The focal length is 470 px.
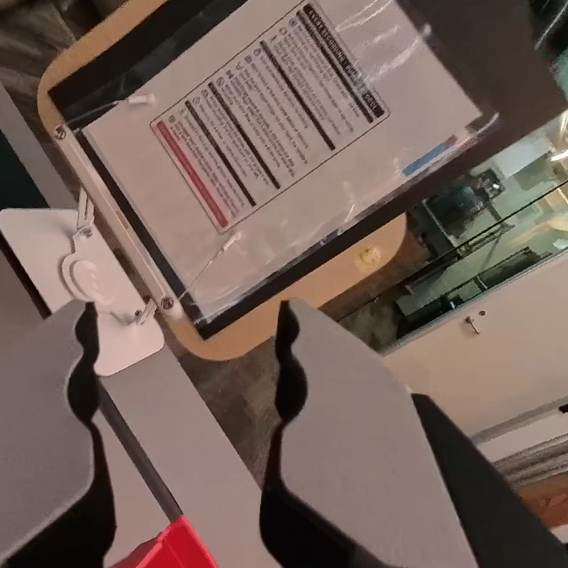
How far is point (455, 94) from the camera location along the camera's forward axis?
0.445 metres

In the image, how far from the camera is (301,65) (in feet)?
1.467

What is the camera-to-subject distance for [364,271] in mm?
447

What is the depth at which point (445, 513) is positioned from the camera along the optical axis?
72 mm

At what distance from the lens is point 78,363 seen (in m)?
0.092

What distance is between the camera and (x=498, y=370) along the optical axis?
3948 millimetres

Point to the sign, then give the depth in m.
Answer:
(269, 159), 0.444 m

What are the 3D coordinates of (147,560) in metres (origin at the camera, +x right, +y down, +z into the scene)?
(-0.090, 0.182, 0.275)

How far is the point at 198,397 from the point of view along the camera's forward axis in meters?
0.613

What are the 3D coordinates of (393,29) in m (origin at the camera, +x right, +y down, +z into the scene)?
(0.084, -0.212, 0.448)

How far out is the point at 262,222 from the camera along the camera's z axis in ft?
1.443
